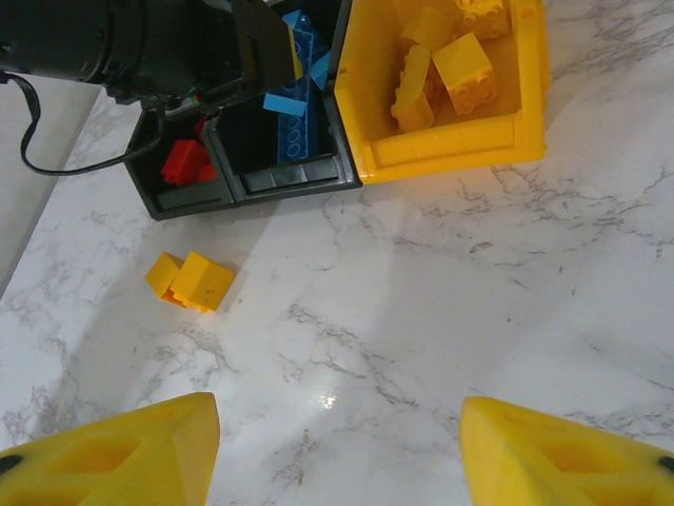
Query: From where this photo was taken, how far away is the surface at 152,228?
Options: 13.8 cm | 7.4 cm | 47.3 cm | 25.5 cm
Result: 47.3 cm
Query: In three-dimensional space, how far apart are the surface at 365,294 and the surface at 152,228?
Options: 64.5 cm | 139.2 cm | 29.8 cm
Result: 29.8 cm
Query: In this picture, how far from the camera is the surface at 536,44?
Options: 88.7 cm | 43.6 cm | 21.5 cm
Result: 21.5 cm
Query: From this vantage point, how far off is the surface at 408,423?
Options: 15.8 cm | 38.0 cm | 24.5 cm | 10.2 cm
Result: 24.5 cm
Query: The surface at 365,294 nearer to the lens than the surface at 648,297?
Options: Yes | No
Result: No
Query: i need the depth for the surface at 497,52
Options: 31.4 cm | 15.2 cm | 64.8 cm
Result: 31.4 cm
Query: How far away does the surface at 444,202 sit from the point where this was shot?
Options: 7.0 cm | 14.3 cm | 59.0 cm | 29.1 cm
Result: 29.1 cm
